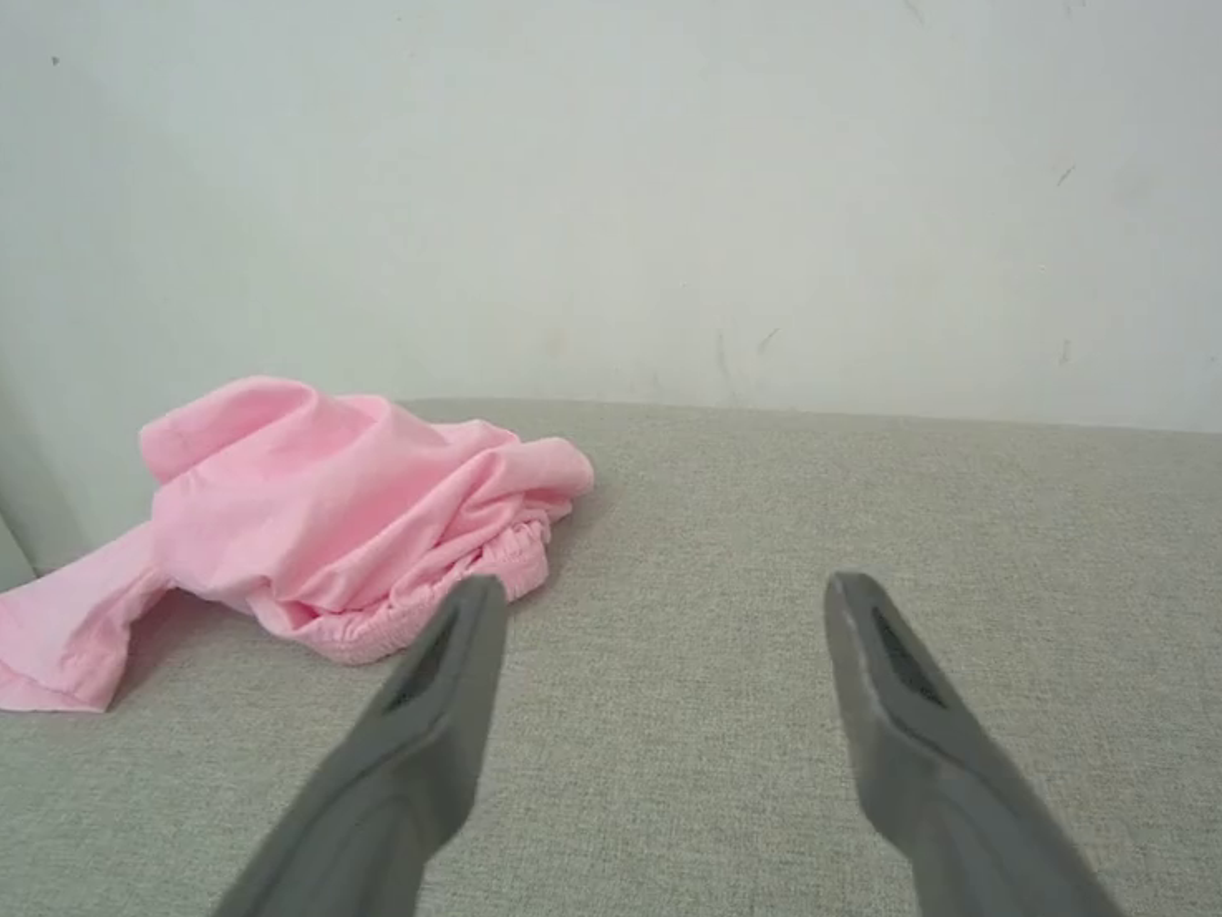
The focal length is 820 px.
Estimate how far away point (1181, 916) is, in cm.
22.4
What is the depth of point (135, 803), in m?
0.278
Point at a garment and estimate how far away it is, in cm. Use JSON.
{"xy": [335, 503], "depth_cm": 31.2}
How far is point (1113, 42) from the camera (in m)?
0.514
